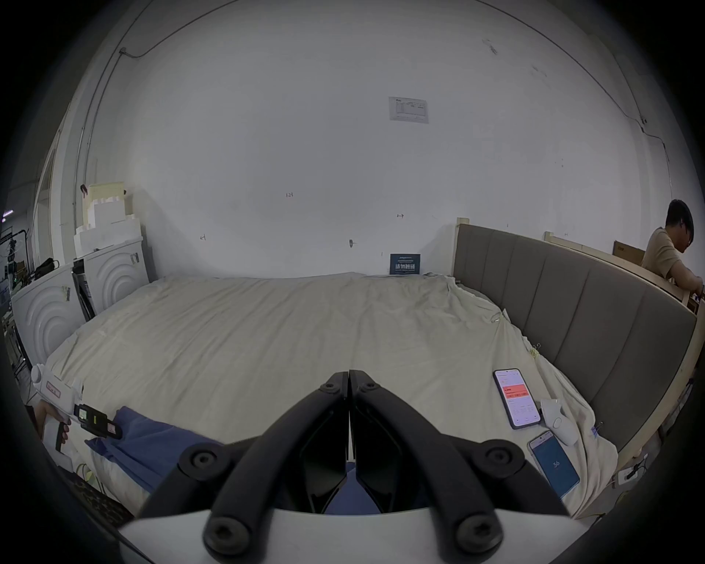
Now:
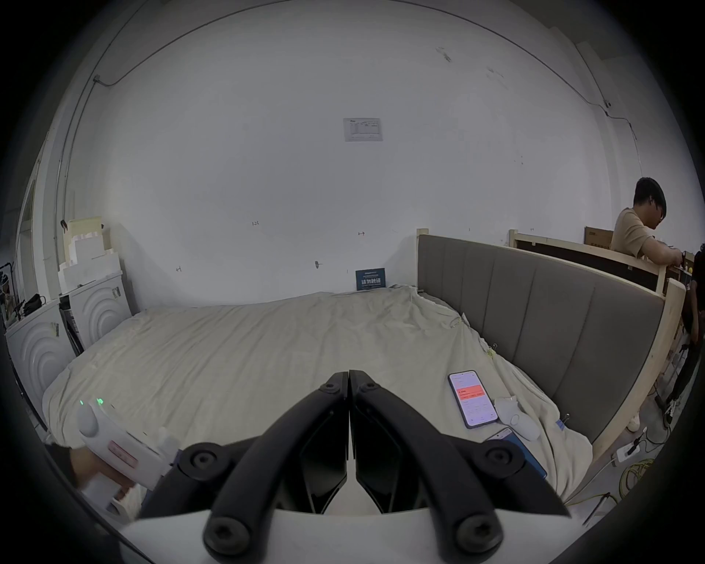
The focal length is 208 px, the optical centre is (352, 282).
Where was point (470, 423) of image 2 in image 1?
[516, 423]
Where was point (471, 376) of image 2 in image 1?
[515, 374]
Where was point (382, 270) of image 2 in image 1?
[418, 256]
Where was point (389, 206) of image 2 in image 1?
[431, 190]
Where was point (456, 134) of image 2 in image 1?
[502, 127]
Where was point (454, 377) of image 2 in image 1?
[499, 374]
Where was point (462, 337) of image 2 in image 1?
[505, 334]
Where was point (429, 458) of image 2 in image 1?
on the gripper
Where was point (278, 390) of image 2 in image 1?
[310, 373]
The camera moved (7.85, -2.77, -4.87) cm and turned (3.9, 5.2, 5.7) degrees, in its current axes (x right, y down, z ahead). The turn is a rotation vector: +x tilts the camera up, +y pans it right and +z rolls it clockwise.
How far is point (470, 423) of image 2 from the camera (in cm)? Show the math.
Match in image 1: (516, 423)
Lens distortion: too large to triangulate
Estimated depth ≈ 31.8 cm
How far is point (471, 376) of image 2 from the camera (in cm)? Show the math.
Match in image 1: (515, 374)
Lens distortion: too large to triangulate
Estimated depth ≈ 43.9 cm
